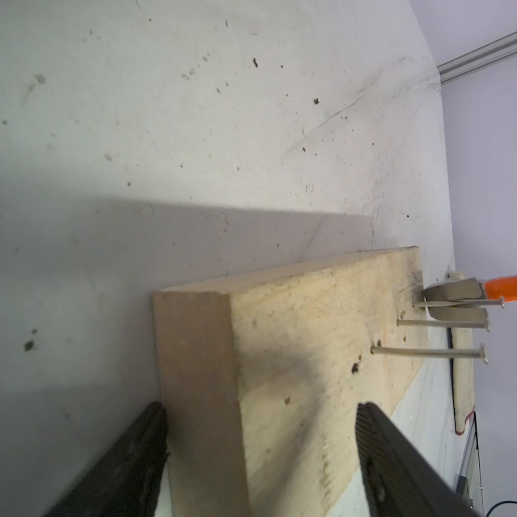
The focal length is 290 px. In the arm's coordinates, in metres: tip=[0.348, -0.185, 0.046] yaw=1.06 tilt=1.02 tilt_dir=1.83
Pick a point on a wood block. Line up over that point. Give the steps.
Wood block: pixel (306, 341)
Spot straight below the gripper: (266, 419)
Offset right in the image ~ 0.009 m
Offset up in the image ~ 0.023 m
Image right, in the arm's axes = (cos(yaw), sin(yaw)) = (cos(1.06), sin(1.06)) = (0.489, 0.872)
Image up, in the arm's axes = (-sin(yaw), cos(yaw)) = (-0.872, 0.489)
Move = offset right * image right + offset up * image up = 0.009 * (0.489, 0.872) + 0.023 * (-0.872, 0.489) = (-0.016, 0.019) m
New position = tip + move = (0.348, -0.185) + (-0.016, 0.019) = (0.332, -0.166) m
Length of the move = sqrt((-0.016)**2 + 0.019**2) = 0.025 m
Lined up before the move (within 0.02 m)? 0.025 >= 0.02, so no
